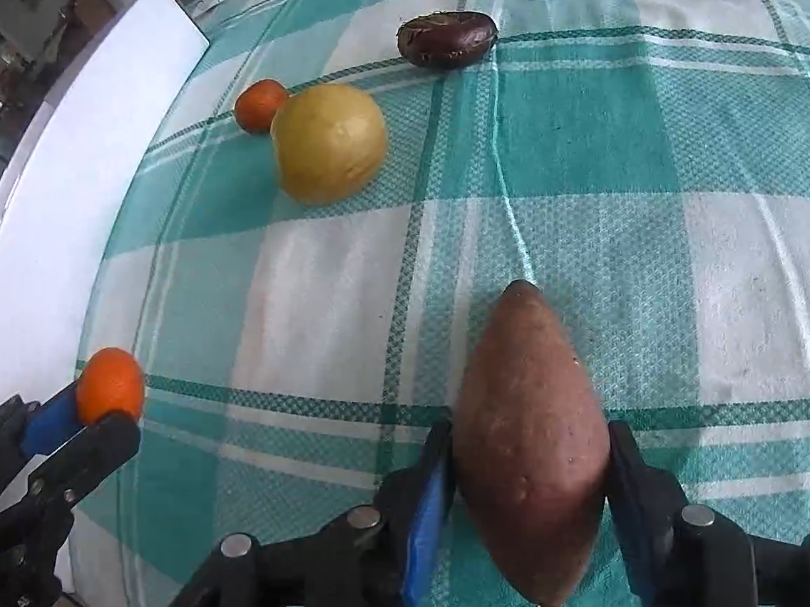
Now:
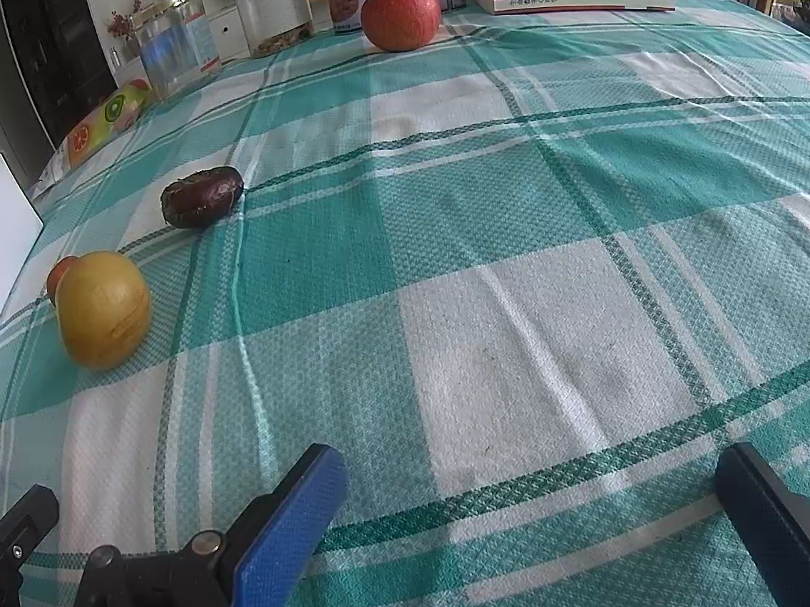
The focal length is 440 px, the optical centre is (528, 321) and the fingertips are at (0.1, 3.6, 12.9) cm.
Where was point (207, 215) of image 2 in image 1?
[459, 60]
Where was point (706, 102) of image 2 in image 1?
out of view
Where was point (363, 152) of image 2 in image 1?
[633, 33]
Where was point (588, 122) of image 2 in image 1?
out of view
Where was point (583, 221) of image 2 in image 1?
out of view
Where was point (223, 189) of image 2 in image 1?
[480, 37]
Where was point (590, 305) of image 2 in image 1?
out of view
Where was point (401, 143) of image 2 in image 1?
[673, 34]
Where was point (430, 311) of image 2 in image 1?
[712, 226]
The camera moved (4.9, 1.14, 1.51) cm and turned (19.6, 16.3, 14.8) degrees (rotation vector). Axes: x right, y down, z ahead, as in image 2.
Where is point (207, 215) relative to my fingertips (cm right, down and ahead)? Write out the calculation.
Match in image 1: (459, 60)
Lens distortion: too large to triangulate
Estimated depth ≈ 16.1 cm
Right of the camera ≈ -15.0 cm
Down from the camera ≈ -5.0 cm
From the fingertips = (right, down, depth) - fingertips = (-15.0, -5.0, 16.1) - (0.1, 3.6, 12.9) = (-15.1, -8.6, 3.2) cm
Between the fingers? no
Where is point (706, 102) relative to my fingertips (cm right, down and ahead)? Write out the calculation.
Match in image 1: out of view, so can't triangulate
Estimated depth ≈ 23.3 cm
Right of the camera ≈ 11.1 cm
Down from the camera ≈ -13.6 cm
From the fingertips = (right, down, depth) - fingertips = (11.1, -13.6, 23.3) - (0.1, 3.6, 12.9) = (11.0, -17.2, 10.4) cm
Between the fingers? no
